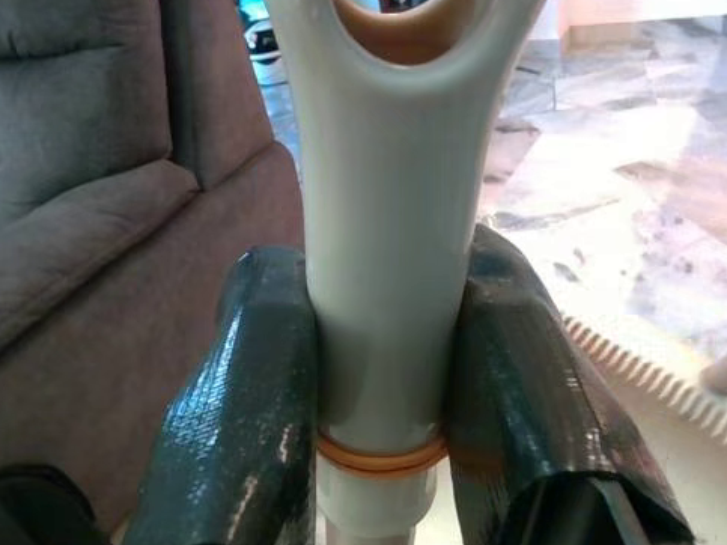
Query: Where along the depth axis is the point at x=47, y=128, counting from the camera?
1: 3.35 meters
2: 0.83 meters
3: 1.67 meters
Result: 2
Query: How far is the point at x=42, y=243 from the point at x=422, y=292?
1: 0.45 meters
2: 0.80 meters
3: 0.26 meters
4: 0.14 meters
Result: 2
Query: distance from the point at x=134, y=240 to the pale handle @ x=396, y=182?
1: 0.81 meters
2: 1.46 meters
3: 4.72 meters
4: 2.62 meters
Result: 1
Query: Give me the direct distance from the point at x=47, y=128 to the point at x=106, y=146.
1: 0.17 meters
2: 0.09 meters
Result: 2
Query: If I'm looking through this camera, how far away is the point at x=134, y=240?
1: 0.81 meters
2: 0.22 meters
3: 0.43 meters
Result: 1
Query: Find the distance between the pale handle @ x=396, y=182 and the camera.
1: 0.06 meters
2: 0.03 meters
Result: 1
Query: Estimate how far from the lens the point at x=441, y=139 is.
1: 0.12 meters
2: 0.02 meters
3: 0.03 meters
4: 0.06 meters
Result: 4
